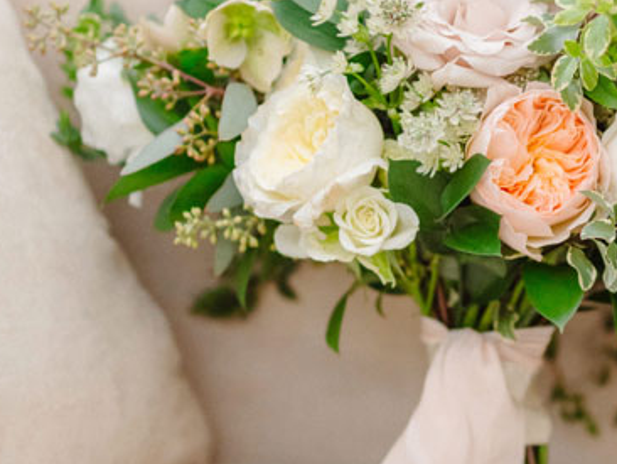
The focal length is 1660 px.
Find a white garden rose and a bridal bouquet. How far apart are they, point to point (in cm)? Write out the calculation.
White garden rose: at (305, 147), depth ≈ 78.8 cm
Bridal bouquet: at (503, 211), depth ≈ 75.3 cm
Gap across the image ≈ 9.8 cm
Depth gap = 78.8 − 75.3 = 3.5 cm
Straight-line distance = √(gap across the image² + depth gap²) = √(9.8² + 3.5²) = 10.4 cm
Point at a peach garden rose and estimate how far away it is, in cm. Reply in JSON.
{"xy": [538, 166], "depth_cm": 74.9}
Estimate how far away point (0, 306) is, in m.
0.846
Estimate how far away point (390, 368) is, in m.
1.073
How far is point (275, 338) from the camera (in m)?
1.076
